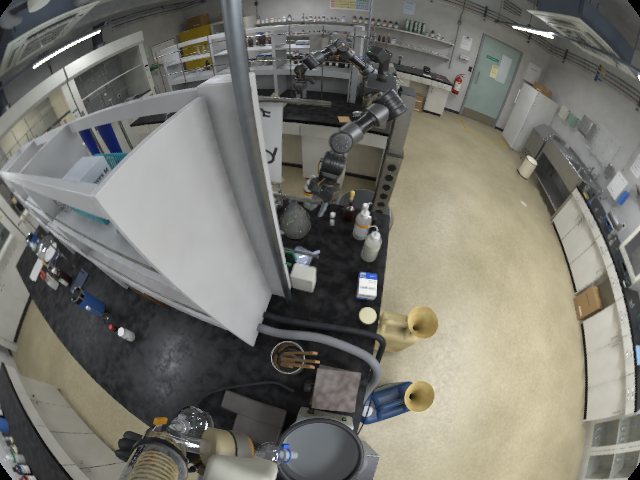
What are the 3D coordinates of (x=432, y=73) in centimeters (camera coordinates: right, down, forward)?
(230.4, -341.0, 358.2)

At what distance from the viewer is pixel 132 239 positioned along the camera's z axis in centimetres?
24.1

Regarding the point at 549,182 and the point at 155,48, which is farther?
the point at 155,48

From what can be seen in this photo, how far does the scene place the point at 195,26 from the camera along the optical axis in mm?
3229

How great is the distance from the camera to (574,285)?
172.8 cm

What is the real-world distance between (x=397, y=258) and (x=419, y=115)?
134.78 inches

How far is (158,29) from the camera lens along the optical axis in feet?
9.248

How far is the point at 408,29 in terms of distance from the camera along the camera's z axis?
10.025 ft

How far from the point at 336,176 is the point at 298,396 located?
0.809 m

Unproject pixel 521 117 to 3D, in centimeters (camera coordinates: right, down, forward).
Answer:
(402.7, -244.8, 300.7)

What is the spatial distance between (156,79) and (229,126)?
19.517ft

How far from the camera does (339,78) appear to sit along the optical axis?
2152mm

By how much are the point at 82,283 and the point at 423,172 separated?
3.543 m

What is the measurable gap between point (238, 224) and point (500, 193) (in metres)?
3.541

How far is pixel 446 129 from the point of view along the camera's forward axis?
3612 millimetres

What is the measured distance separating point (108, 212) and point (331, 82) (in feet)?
8.789

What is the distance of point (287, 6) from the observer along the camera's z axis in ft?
10.171

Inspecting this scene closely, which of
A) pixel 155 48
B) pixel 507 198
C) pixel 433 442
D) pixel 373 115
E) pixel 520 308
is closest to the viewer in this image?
pixel 373 115

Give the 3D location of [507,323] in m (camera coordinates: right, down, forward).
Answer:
(1.746, 0.777, 1.603)

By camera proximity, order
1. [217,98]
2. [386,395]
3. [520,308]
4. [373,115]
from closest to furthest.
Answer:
[217,98] < [373,115] < [386,395] < [520,308]

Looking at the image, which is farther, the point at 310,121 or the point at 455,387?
the point at 310,121

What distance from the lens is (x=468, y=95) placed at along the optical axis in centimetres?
372.8
